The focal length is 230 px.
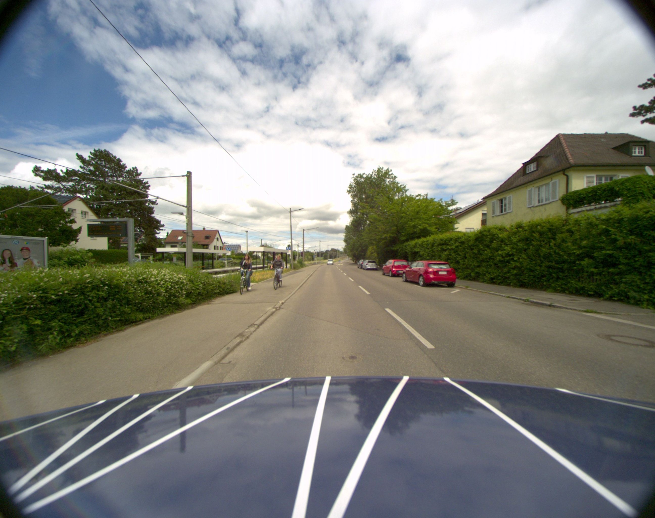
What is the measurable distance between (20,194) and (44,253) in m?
26.0

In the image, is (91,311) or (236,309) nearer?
(91,311)

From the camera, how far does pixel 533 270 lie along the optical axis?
394 inches

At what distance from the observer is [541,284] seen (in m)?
9.83

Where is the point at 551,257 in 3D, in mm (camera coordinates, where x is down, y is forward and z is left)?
(-181, 9147, -8851)

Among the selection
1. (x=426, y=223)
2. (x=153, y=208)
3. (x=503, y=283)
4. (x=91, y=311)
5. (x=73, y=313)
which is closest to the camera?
(x=73, y=313)

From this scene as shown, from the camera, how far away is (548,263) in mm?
9401

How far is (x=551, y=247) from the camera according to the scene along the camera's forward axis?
9.21 metres

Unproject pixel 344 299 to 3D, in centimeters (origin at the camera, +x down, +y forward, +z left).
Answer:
(155, 939, -65)

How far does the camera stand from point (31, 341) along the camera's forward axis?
369cm

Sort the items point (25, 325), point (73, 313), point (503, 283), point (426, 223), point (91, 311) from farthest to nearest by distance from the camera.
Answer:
point (426, 223) > point (503, 283) > point (91, 311) > point (73, 313) > point (25, 325)

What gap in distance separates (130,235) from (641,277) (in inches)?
701

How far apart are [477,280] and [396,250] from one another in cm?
1519

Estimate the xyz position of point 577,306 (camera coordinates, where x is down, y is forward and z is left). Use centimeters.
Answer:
(146, 740, -800)

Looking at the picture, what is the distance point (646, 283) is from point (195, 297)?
45.3ft

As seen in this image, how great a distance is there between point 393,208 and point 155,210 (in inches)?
1749

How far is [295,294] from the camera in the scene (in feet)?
36.4

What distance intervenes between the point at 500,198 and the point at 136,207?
53.4m

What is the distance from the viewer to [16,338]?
3.45 metres

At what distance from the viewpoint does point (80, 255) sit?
60.7ft

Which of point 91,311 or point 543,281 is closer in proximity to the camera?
point 91,311

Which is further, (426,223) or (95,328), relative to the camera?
(426,223)

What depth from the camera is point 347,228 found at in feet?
244
